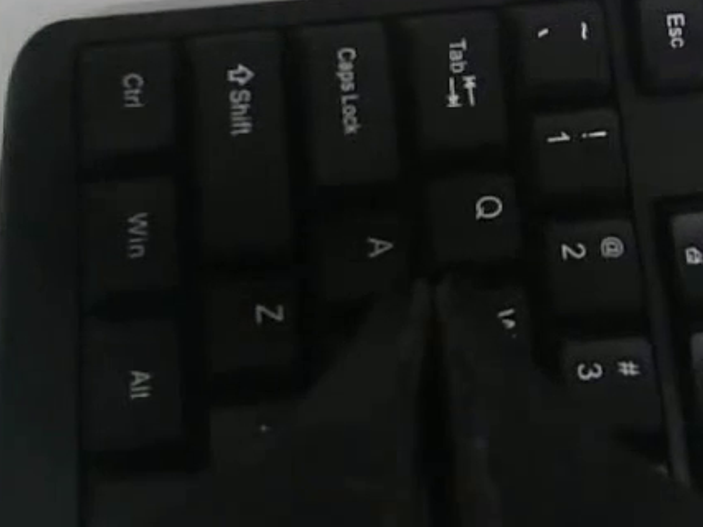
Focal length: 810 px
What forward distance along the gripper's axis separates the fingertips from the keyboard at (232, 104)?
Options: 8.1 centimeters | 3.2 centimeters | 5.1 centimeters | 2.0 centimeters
3.2 centimeters
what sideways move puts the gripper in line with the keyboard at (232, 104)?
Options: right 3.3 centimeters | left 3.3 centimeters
left 3.3 centimeters
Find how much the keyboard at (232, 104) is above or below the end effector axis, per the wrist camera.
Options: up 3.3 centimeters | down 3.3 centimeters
up 3.3 centimeters
